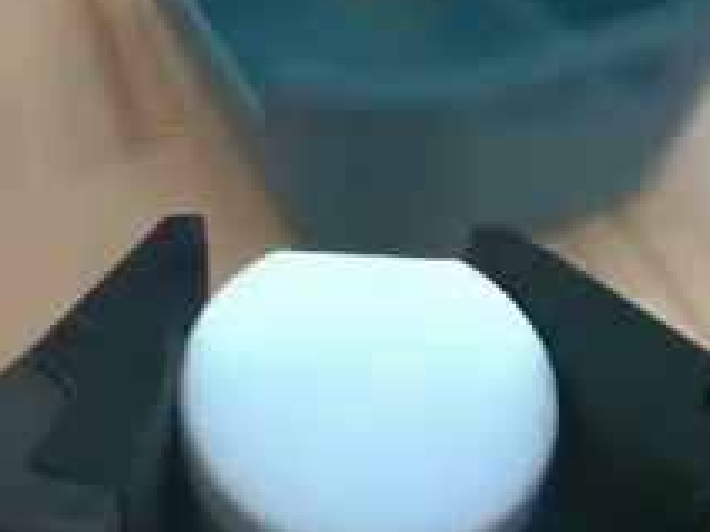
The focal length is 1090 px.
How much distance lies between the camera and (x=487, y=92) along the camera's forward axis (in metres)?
0.235

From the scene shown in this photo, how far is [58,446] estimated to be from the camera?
65 mm

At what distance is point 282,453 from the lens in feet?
0.241

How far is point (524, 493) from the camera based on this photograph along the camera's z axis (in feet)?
0.247

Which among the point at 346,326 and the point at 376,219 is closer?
the point at 346,326

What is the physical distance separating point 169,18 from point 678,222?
0.559 ft

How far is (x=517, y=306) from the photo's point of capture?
86 millimetres

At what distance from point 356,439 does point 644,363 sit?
2.1 centimetres

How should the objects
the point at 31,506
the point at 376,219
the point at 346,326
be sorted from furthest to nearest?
the point at 376,219 > the point at 346,326 > the point at 31,506

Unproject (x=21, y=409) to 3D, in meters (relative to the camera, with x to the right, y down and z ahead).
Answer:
(-0.021, 0.009, 0.069)

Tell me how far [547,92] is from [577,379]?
178mm

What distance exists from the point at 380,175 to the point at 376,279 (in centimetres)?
17.4

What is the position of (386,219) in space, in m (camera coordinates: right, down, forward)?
(0.007, -0.012, 0.271)

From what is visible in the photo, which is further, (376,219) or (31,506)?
(376,219)

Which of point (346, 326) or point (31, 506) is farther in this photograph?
point (346, 326)

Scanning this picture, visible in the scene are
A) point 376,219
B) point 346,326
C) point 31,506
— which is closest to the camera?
point 31,506

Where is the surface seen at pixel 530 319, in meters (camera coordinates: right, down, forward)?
(0.013, 0.004, 0.085)

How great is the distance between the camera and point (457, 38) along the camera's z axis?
14.33 inches

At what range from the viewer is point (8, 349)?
28.0 cm

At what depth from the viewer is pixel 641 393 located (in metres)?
0.073

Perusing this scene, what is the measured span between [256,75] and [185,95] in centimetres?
2.4

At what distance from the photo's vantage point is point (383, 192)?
261mm
